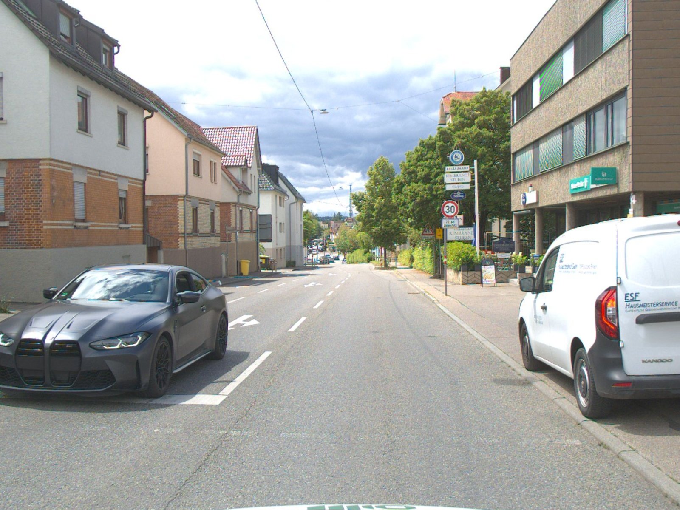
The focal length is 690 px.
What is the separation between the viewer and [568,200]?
27.1 metres

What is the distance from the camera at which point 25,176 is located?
2119 centimetres

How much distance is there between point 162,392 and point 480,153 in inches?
1352

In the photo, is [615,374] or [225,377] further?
[225,377]

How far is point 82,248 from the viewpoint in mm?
23327

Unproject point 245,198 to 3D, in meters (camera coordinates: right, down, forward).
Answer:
(-7.28, -4.15, 52.60)

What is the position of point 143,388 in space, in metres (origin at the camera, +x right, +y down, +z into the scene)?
(-2.04, 1.32, 7.08)

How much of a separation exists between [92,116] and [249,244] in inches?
1208

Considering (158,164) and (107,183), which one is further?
(158,164)

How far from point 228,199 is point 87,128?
2546 cm

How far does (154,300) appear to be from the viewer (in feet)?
27.6

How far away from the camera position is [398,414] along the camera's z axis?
22.8 ft

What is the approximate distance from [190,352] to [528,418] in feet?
14.0

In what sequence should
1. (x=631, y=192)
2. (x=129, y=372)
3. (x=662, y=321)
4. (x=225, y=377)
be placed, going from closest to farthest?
(x=662, y=321) < (x=129, y=372) < (x=225, y=377) < (x=631, y=192)

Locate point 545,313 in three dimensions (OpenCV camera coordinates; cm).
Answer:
(244, 67, 822)

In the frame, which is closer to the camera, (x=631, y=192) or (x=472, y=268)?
(x=631, y=192)

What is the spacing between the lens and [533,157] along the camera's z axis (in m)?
33.6

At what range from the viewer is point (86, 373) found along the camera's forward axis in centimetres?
690

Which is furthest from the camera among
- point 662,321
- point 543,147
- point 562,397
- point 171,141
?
point 171,141

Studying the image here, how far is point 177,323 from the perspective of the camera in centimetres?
815

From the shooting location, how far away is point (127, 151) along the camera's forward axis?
90.9 ft

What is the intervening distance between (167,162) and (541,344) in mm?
30468

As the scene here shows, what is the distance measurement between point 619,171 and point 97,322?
1837 centimetres
